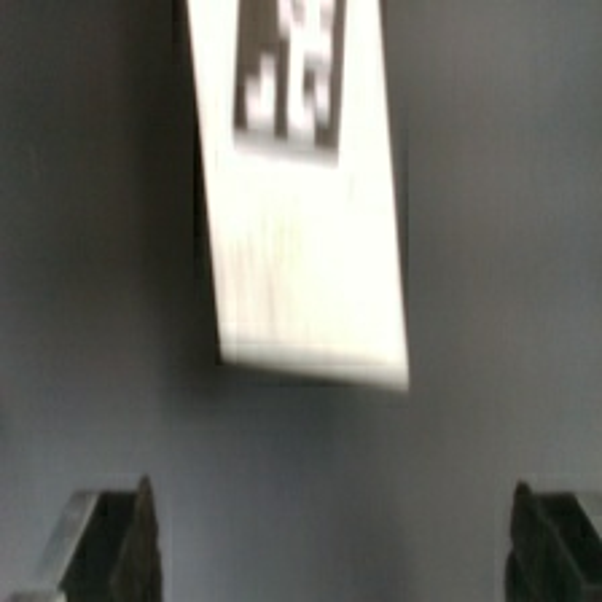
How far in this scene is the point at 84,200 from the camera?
0.352ft

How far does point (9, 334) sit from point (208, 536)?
2.24 inches

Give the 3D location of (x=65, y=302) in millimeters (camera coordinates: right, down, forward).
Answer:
(-60, 1, 107)

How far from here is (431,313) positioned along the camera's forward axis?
116 mm

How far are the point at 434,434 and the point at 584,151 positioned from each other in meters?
0.06

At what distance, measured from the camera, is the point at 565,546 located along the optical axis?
7.0 cm

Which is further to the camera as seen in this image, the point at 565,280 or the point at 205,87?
the point at 565,280

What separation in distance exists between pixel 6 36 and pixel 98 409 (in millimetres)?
57

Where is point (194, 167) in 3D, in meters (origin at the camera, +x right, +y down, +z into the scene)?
(-0.028, -0.019, 0.110)

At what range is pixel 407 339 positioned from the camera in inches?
4.54

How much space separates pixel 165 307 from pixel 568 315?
0.362 ft

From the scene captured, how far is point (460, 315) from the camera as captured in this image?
11.7cm

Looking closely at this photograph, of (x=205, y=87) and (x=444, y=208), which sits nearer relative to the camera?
(x=205, y=87)

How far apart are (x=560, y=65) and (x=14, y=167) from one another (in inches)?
5.72

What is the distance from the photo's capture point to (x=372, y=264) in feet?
0.26

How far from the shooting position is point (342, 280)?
7.8cm

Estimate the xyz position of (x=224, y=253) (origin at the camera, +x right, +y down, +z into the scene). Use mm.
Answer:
(-15, -4, 76)

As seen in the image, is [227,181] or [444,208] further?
[444,208]

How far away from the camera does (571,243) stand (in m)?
0.12

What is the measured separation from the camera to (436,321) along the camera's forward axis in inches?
4.57
